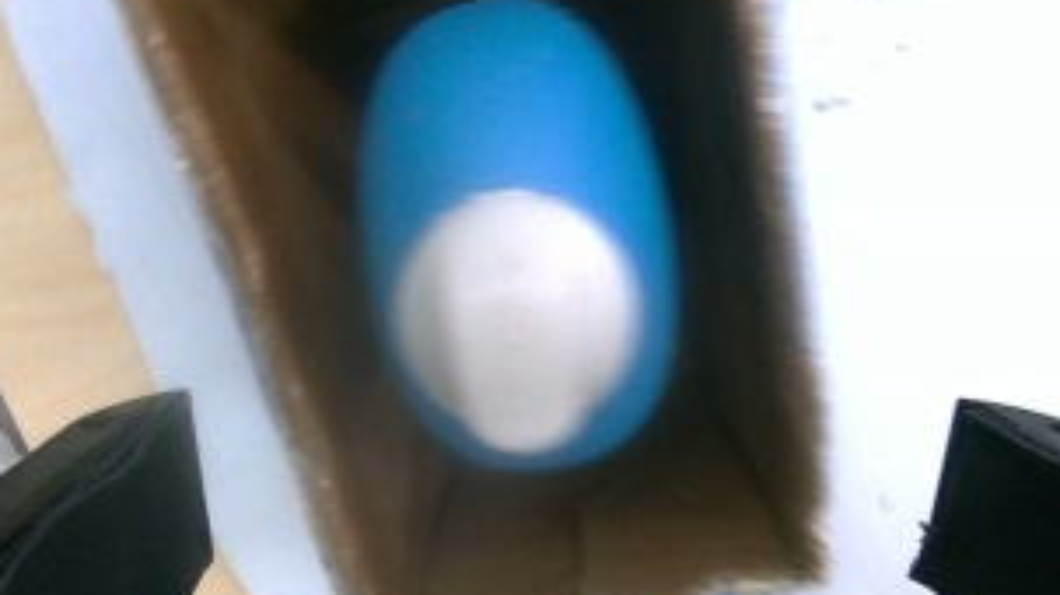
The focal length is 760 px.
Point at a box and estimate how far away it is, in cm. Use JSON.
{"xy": [432, 582], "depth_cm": 17.6}
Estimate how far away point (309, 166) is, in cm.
17.9
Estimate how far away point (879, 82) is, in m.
0.263
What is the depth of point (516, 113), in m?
0.127
